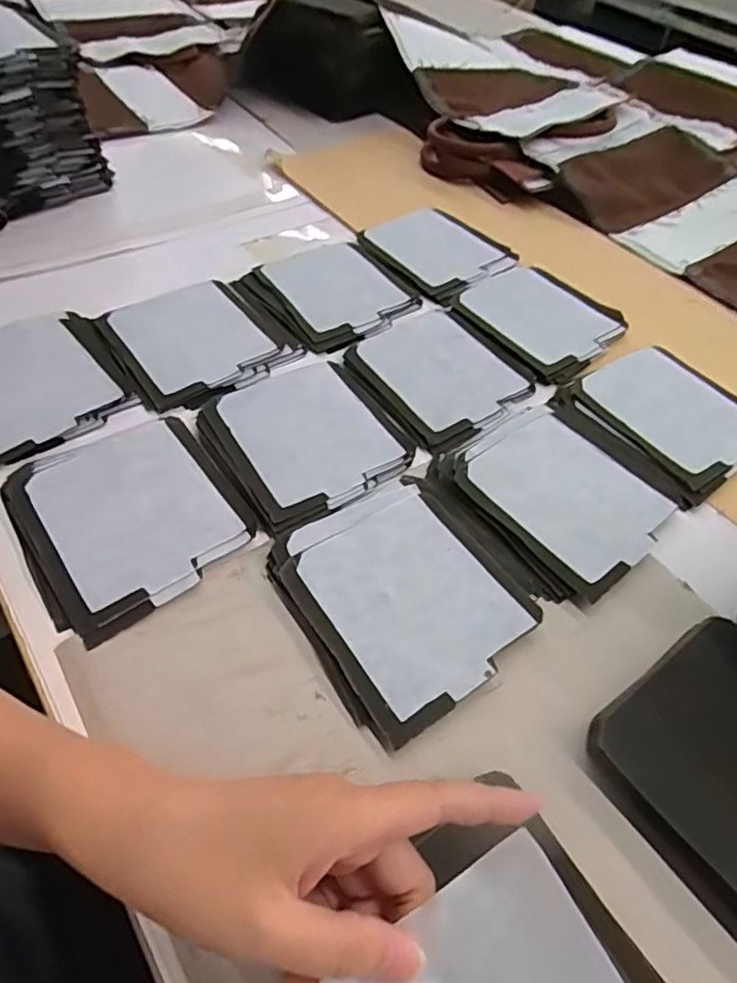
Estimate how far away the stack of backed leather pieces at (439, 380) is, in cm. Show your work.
Opposite edges: (394, 322), (486, 425)
Real span ≈ 12.2 cm
Span in the image = √((486 − 394)² + (425 − 322)²) = 138 px
Focal length ≈ 600 px
Depth = focal length × real span ÷ span in the image = 600 × 12.2 ÷ 138 = 53.0 cm
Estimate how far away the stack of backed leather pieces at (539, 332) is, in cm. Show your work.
Opposite edges: (479, 281), (585, 367)
Real span ≈ 13.5 cm
Span in the image = √((585 − 479)² + (367 − 281)²) = 136 px
Depth = focal length × real span ÷ span in the image = 600 × 13.5 ÷ 136 = 59.6 cm
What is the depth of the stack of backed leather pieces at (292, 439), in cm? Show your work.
Opposite edges: (236, 481), (374, 400)
Real span ≈ 12.6 cm
Span in the image = √((374 − 236)² + (481 − 400)²) = 160 px
Depth = focal length × real span ÷ span in the image = 600 × 12.6 ÷ 160 = 47.2 cm
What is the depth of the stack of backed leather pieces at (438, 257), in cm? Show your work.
Opposite edges: (359, 236), (517, 260)
Real span ≈ 17.3 cm
Span in the image = √((517 − 359)² + (260 − 236)²) = 160 px
Depth = focal length × real span ÷ span in the image = 600 × 17.3 ÷ 160 = 64.9 cm
